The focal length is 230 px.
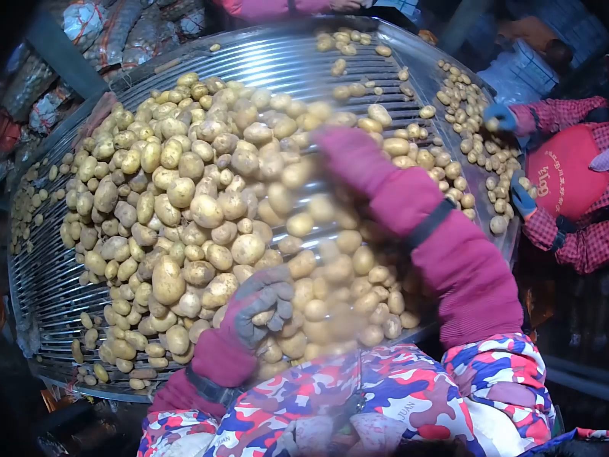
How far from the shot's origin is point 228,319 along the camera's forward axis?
1.039 ft

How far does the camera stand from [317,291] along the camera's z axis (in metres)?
0.422

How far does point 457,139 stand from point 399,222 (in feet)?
1.576

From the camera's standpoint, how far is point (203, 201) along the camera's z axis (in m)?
0.362

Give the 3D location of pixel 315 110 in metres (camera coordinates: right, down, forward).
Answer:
(0.021, -0.276, 0.501)

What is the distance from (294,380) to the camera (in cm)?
23.6

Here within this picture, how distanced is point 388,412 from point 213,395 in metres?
0.281

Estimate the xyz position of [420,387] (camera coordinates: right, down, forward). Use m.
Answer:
(0.092, 0.131, 0.142)

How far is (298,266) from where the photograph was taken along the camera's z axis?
0.428 meters

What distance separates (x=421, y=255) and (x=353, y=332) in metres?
0.230

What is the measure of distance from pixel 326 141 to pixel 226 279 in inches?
11.35

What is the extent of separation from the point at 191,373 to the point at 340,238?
37.0 cm

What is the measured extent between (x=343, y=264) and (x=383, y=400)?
10.70 inches

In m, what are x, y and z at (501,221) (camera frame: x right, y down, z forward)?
(0.522, -0.018, 0.459)

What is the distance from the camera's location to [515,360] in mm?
130

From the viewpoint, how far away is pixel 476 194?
1.794 ft

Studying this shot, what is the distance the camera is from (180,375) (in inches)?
11.20

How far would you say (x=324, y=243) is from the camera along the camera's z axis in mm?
468
